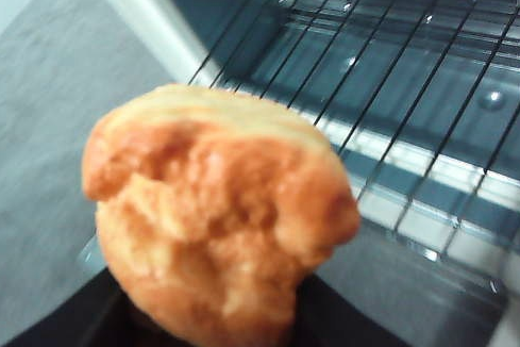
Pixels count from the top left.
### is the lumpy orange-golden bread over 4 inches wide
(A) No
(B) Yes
(A)

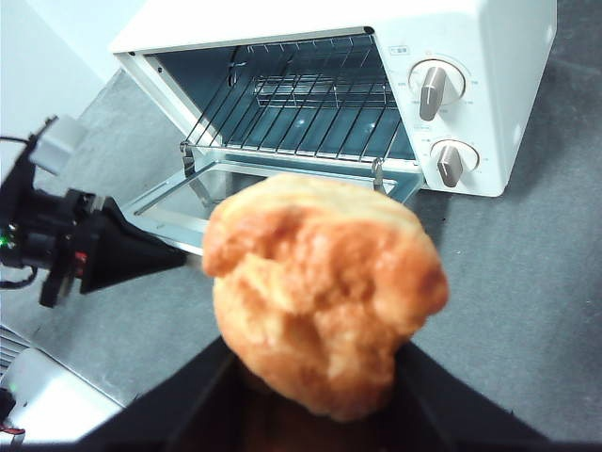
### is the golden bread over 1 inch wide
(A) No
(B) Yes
(B)

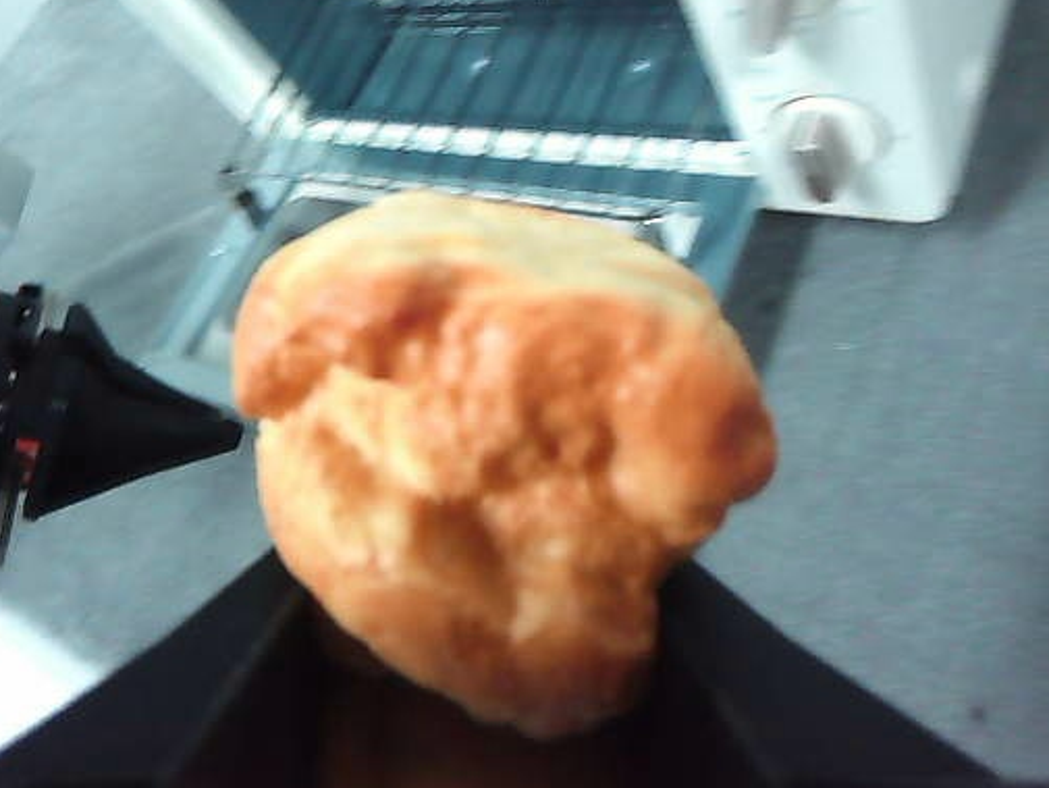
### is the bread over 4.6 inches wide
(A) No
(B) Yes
(A)

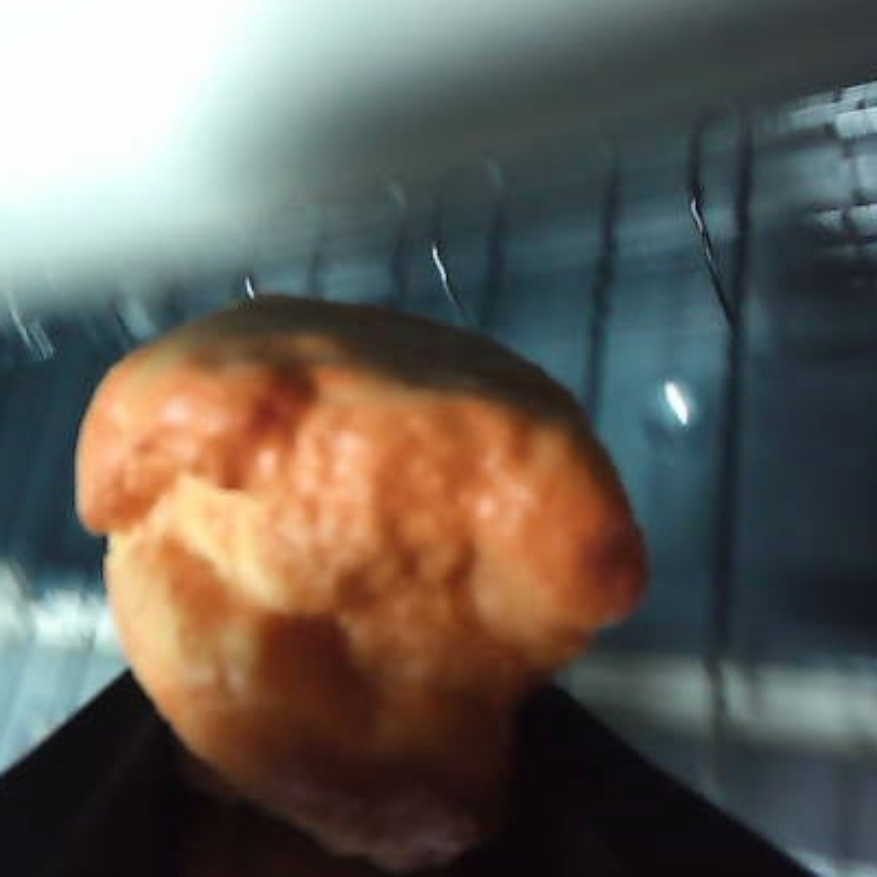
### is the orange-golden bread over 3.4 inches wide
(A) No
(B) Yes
(A)

